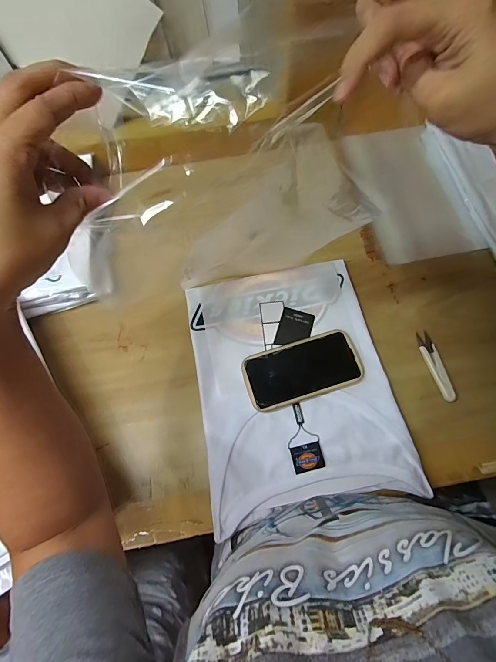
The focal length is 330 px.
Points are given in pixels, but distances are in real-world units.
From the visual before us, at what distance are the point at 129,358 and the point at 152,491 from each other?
0.189m

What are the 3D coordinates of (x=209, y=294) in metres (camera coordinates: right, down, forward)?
(-0.060, -0.057, 0.518)

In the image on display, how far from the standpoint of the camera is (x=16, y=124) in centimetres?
16.1

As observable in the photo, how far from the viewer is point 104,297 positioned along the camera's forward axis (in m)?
0.520

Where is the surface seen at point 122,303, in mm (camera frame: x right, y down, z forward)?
(-198, -43, 525)

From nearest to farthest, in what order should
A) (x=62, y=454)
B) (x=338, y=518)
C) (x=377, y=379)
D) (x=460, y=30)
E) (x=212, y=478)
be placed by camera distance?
1. (x=460, y=30)
2. (x=62, y=454)
3. (x=338, y=518)
4. (x=212, y=478)
5. (x=377, y=379)

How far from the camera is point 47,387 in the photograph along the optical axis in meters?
0.223

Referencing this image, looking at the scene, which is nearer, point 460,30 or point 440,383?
point 460,30

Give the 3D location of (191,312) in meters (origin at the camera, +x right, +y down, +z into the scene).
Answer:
(-0.086, -0.029, 0.509)

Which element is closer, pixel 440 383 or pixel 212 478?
pixel 212 478

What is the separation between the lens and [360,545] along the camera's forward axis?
10.18 inches

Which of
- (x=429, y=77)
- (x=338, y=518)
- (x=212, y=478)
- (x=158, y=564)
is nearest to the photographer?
(x=429, y=77)

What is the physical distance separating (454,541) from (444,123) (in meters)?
0.267

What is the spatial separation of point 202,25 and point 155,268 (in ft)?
1.191

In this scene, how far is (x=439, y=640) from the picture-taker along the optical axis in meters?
0.182

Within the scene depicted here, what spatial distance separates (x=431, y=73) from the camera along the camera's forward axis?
0.584ft

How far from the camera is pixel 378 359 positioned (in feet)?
1.571

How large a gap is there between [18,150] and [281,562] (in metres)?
0.302

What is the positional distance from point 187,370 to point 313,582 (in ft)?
1.047

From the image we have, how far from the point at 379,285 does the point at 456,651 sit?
44.3 centimetres

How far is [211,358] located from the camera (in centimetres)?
48.2

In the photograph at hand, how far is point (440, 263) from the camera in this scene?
1.685 ft
